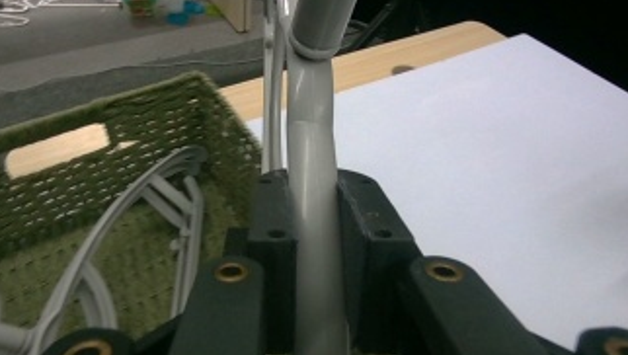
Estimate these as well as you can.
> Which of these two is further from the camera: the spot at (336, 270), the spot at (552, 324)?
the spot at (552, 324)
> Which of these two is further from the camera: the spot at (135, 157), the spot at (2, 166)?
the spot at (135, 157)
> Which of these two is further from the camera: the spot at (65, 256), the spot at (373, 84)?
the spot at (373, 84)
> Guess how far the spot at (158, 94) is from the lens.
0.352 m
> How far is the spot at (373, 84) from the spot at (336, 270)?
0.528 m
